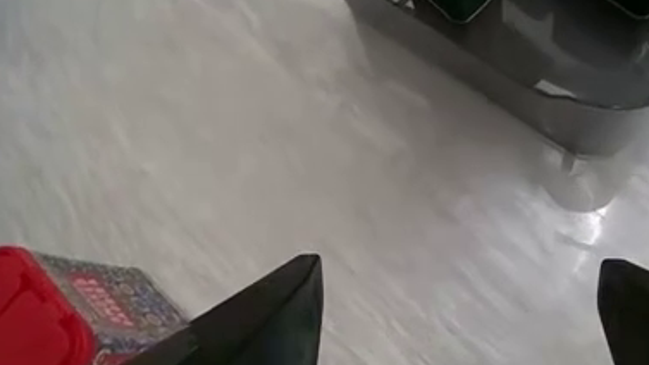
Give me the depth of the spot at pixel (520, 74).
Roughly 11 inches.

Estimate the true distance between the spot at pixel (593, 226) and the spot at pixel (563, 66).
3 inches or so.

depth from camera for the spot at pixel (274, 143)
The depth is 12 inches.

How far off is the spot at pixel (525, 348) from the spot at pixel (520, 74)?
Best guess: 5 inches.

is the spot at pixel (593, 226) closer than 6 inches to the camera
nope

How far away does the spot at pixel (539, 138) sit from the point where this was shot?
10 inches.

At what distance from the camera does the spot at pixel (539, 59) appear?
The spot at pixel (539, 59) sits about 11 inches away.

